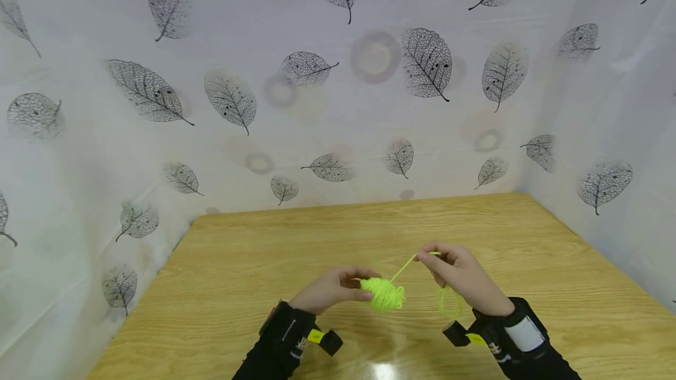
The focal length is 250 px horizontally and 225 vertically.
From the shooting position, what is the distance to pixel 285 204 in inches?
30.11

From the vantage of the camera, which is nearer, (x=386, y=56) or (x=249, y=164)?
(x=386, y=56)

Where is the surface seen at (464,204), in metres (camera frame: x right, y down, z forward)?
(0.365, 0.047, 0.722)

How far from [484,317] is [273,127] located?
551 millimetres

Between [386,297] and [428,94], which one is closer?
[386,297]

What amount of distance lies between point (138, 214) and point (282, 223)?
1.072 ft

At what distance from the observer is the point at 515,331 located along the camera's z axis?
0.284 m

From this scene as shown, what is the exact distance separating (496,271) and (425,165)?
32.2 centimetres

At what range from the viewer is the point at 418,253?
13.66 inches

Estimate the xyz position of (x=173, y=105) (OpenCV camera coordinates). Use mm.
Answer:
(-363, -205, 549)

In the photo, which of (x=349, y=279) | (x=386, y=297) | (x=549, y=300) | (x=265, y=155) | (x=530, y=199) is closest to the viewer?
(x=386, y=297)

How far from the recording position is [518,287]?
1.600 ft

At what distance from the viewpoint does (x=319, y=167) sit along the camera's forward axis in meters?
0.667

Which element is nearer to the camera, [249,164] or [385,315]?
[385,315]

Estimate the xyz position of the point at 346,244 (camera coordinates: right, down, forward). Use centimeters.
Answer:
(1.8, 15.0, 61.5)

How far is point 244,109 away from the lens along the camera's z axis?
555mm

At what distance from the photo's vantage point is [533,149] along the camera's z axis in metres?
0.670

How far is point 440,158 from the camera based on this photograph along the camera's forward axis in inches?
26.33

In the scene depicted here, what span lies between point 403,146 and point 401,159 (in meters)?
0.044

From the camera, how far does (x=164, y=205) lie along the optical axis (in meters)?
0.641

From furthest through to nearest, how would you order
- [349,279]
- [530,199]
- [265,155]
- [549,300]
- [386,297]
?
1. [530,199]
2. [265,155]
3. [549,300]
4. [349,279]
5. [386,297]

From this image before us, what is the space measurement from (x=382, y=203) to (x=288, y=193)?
277 millimetres

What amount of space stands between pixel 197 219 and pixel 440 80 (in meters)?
0.760
